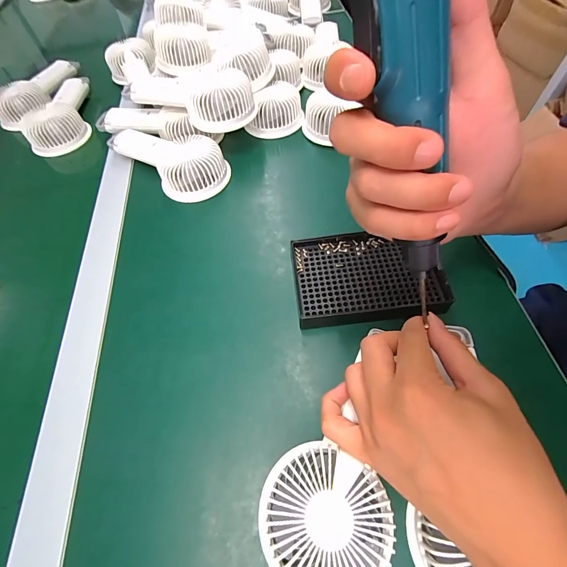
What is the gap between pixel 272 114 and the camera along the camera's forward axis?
1.373ft

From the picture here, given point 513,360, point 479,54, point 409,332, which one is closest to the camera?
point 479,54

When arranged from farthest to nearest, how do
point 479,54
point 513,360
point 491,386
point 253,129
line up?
point 253,129
point 513,360
point 491,386
point 479,54

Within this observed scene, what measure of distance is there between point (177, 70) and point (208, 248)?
26.5 cm

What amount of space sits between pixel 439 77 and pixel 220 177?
296mm

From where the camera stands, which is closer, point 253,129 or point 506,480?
point 506,480

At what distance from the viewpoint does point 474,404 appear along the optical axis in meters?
0.15

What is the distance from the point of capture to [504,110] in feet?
0.48

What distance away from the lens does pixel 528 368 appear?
24.9 centimetres

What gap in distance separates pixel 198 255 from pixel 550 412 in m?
0.42

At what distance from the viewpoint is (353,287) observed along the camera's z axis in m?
0.29

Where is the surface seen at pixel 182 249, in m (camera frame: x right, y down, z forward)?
(-0.147, -0.049, 0.443)

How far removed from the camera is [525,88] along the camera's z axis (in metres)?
1.28

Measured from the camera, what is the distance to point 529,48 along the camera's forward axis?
4.016 ft

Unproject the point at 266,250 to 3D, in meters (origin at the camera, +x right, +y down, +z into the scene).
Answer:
(-0.026, -0.051, 0.466)

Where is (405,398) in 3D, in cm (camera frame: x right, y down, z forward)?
(6.3, 5.9, 15.7)

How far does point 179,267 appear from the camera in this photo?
447 mm

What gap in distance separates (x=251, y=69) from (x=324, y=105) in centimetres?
11.5

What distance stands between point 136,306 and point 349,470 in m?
0.35

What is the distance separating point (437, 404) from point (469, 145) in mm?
129

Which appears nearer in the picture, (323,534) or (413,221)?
(413,221)

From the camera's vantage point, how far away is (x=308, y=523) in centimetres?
18.0

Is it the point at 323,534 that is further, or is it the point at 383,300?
the point at 383,300
